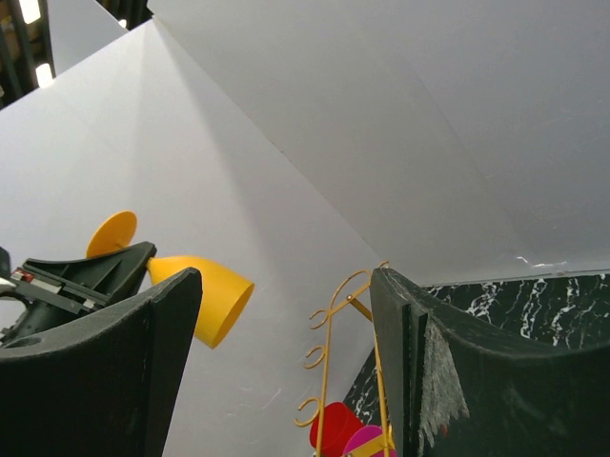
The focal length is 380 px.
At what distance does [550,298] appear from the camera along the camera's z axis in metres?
0.684

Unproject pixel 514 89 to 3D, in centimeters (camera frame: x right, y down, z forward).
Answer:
(31.5, -21.5, 56.1)

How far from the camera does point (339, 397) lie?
913 mm

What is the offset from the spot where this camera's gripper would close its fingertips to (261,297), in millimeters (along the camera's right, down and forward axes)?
(-95, 136, 727)

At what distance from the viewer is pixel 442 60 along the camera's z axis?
1.944 feet

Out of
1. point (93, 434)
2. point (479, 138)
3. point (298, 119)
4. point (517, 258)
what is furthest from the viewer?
point (298, 119)

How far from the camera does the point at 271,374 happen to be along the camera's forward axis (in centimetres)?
85.5

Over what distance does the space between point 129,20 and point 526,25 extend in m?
3.270

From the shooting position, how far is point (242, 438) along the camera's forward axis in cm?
80.0

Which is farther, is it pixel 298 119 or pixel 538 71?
pixel 298 119

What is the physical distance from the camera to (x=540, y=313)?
0.675 meters

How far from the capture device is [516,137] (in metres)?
0.609

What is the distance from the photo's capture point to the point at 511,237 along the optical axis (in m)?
0.751

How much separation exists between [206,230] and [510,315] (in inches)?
25.66

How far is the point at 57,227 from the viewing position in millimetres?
705

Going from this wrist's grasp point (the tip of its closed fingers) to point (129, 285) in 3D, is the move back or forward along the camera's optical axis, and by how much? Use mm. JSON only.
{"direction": "forward", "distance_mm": 237}

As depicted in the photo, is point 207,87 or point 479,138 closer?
point 479,138

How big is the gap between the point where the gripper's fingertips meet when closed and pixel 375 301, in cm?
3.6

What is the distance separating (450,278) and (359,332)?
0.271 m

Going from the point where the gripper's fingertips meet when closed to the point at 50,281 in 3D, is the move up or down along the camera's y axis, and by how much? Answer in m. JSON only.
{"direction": "down", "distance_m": 0.031}

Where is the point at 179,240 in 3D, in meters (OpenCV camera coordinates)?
(-0.273, 0.018, 0.810)

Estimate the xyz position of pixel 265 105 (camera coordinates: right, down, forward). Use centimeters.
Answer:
(-9.6, -30.2, 88.9)

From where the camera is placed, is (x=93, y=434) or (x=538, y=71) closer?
(x=93, y=434)

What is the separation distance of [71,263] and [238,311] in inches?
6.95

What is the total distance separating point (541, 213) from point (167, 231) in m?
0.736

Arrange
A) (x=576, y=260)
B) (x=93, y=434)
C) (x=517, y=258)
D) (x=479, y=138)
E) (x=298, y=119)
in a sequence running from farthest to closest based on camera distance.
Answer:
(x=298, y=119)
(x=517, y=258)
(x=576, y=260)
(x=479, y=138)
(x=93, y=434)

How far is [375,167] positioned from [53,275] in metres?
0.649
